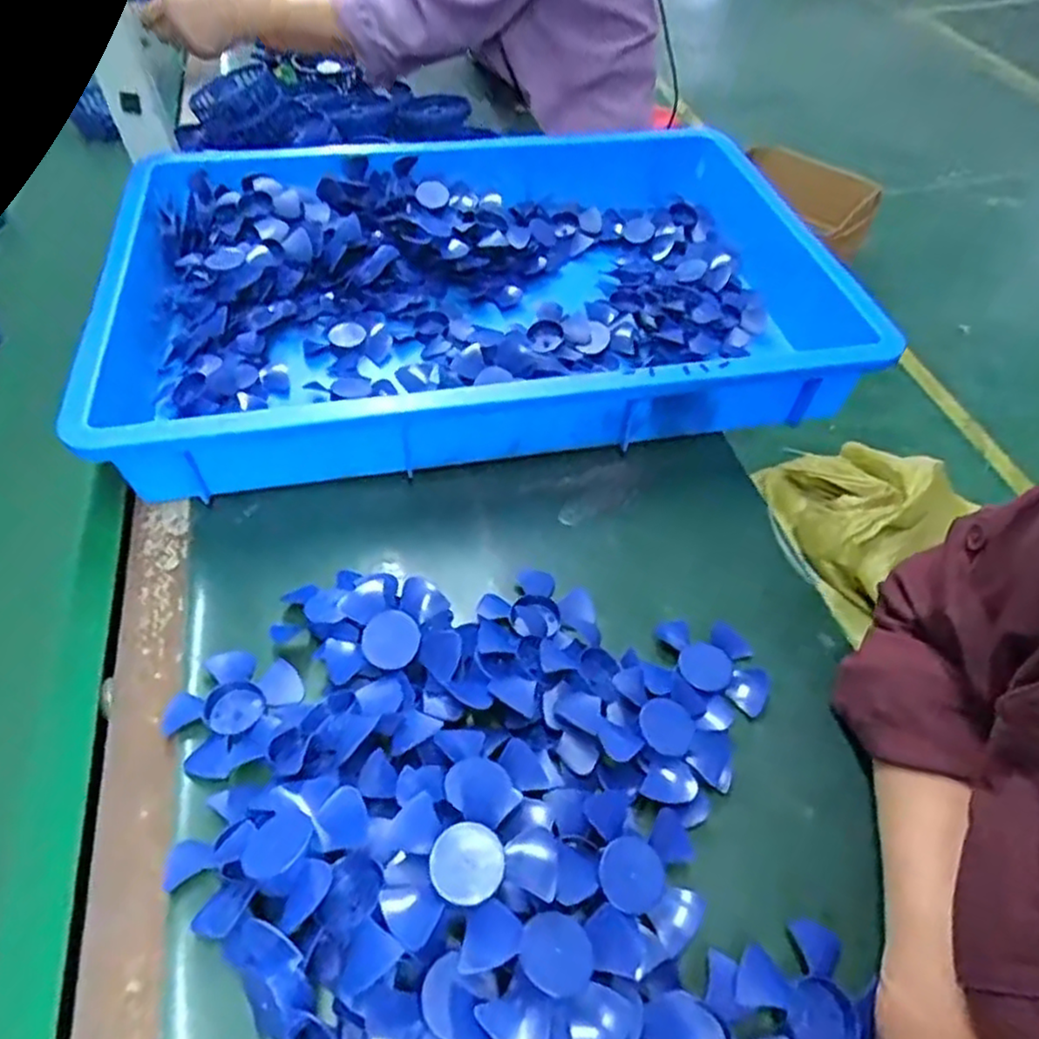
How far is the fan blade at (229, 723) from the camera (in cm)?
38.7
